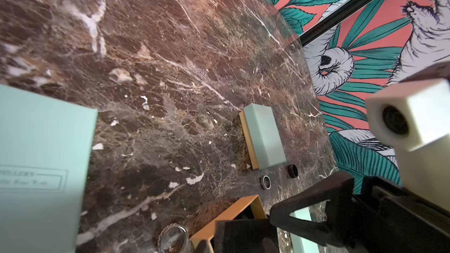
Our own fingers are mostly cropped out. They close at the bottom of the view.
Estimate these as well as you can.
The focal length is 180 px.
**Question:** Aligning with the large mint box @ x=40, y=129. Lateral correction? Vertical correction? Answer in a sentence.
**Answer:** Shift 3.5 in left and 2.3 in up.

